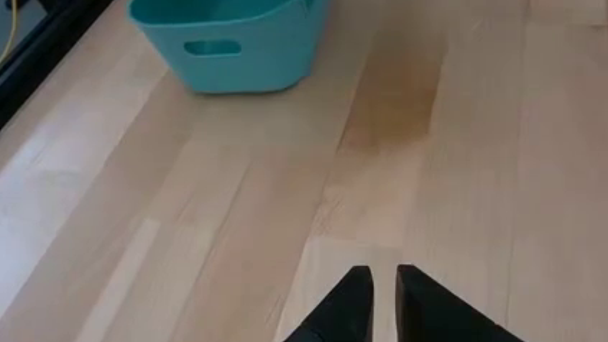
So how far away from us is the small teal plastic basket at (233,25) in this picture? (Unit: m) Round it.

0.24 m

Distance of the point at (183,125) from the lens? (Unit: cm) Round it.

30 cm

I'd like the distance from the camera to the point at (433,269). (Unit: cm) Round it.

20 cm

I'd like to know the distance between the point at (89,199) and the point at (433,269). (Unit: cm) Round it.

20 cm

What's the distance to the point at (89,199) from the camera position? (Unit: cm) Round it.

27 cm

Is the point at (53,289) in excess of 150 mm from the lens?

yes

